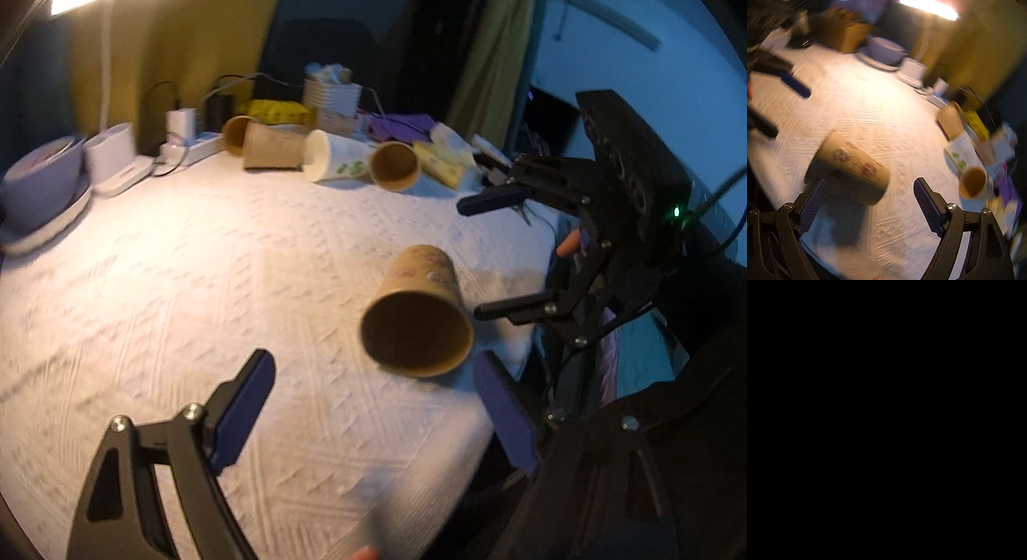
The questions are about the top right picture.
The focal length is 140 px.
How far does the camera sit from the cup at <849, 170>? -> About 128 mm.
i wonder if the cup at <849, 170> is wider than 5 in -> No.
